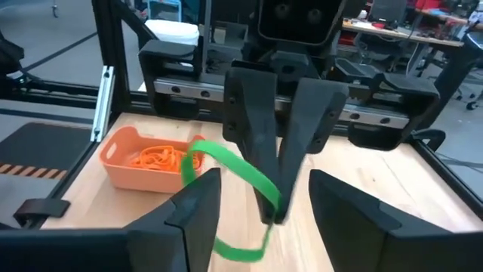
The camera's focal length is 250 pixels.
**Question:** Please find the distance between the orange basket at pixel (126, 143) and the gripper's fingertips.
Options: 8.2 inches | 14.7 inches
**Answer:** 14.7 inches

